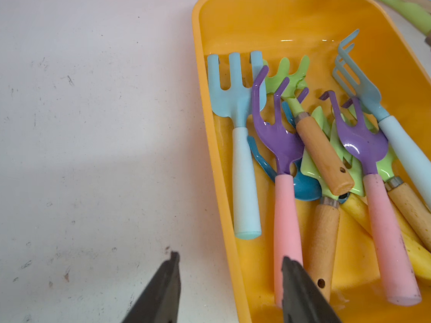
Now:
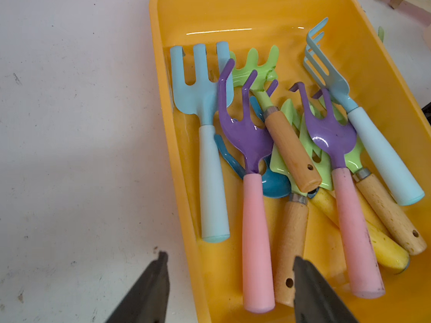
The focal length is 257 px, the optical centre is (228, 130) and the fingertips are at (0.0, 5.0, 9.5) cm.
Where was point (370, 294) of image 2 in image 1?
[405, 300]
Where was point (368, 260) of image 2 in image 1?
[403, 266]
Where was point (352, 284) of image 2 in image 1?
[386, 289]
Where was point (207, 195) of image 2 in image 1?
[240, 192]
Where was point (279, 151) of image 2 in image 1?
[310, 155]
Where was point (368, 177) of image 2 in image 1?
[400, 186]
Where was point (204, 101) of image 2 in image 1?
[238, 105]
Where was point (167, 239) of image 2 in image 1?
[200, 234]
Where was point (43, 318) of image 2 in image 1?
[86, 298]
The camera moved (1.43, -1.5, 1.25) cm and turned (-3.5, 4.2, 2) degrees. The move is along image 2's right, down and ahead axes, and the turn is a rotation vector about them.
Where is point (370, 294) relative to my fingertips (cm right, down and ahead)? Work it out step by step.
Same point in image 1: (405, 300)
Lens distortion: small
With the camera's turn undone = (405, 300) rotated by (3.5, -4.2, -2) degrees = (378, 266)
Disparity in y = 266 − 294 = -28 px
Pixels from centre = 266 − 130 = 136 px
Depth = (focal length × move down − pixels from centre × move ahead) ÷ disparity = (257 × (-1.5) − 136 × 1.25) ÷ (-28) = (-385.5 − 170) ÷ (-28) = -555.5 ÷ (-28) = 19.8 cm
Right of the camera ≈ 10.9 cm
Down from the camera ≈ 11.9 cm
Offset = (right, down, depth) − fingertips = (10.9, 11.9, 19.8) − (0.0, 5.0, 9.5) = (10.9, 6.9, 10.3) cm
Is that point where the fingertips would close? no
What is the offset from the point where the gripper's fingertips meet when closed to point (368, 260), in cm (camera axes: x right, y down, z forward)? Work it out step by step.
Same point in image 1: (403, 266)
Lens distortion: small
With the camera's turn undone = (403, 266) rotated by (3.5, -4.2, -2) degrees = (376, 236)
Disparity in y = 236 − 260 = -24 px
Pixels from centre = 236 − 130 = 106 px
Depth = (focal length × move down − pixels from centre × move ahead) ÷ disparity = (257 × (-1.5) − 106 × 1.25) ÷ (-24) = (-385.5 − 132.5) ÷ (-24) = -518 ÷ (-24) = 21.6 cm
Right of the camera ≈ 11.8 cm
Down from the camera ≈ 10.3 cm
Offset = (right, down, depth) − fingertips = (11.8, 10.3, 21.6) − (0.0, 5.0, 9.5) = (11.8, 5.3, 12.1) cm
Is that point where the fingertips would close? no
